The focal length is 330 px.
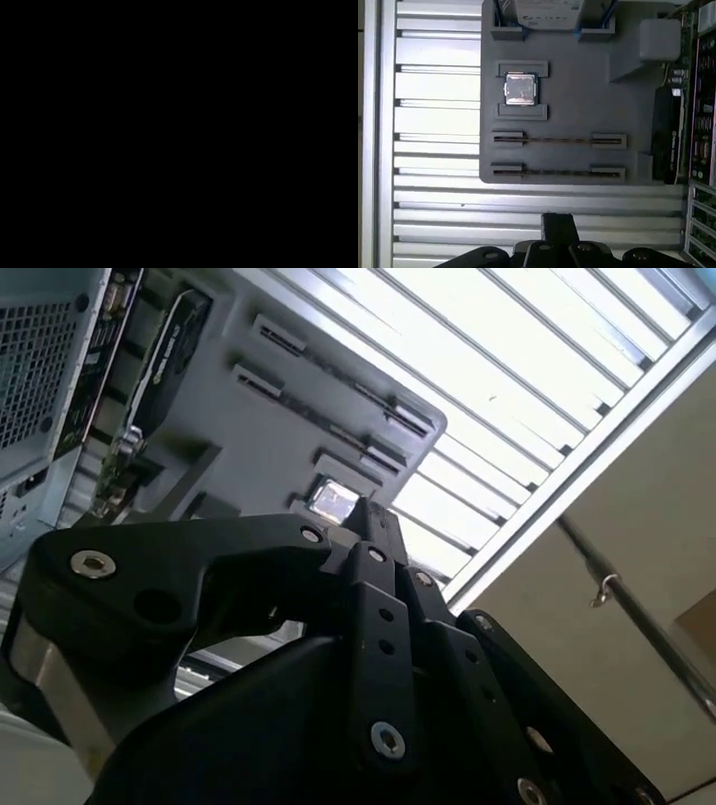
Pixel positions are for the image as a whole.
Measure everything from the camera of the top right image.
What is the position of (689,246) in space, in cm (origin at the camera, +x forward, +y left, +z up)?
(36.2, -17.0, -12.5)

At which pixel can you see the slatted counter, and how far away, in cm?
(435, 207), 37.7 cm

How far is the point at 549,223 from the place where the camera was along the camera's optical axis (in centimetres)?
15.4

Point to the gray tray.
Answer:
(633, 157)

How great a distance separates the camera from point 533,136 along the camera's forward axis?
0.364 metres

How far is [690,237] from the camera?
0.359 m

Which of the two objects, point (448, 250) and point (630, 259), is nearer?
point (630, 259)

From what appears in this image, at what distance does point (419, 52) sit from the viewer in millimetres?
369

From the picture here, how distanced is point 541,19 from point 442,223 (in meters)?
0.252

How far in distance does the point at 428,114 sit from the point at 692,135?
0.296 meters

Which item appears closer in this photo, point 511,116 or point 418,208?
point 511,116

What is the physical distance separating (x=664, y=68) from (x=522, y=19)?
148 mm

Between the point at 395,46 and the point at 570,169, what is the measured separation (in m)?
0.243

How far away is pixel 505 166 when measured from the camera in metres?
0.345

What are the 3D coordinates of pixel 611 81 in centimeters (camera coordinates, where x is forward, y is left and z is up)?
(35.8, -8.1, 5.7)

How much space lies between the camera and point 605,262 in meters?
0.105

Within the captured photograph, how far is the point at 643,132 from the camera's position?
0.365 m

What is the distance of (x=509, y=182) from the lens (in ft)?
1.207

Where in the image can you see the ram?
(559, 173)

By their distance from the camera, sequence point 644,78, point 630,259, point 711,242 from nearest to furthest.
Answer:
point 630,259, point 711,242, point 644,78

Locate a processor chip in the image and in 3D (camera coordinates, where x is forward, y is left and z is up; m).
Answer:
(519, 89), at (0.352, 0.019, 0.048)
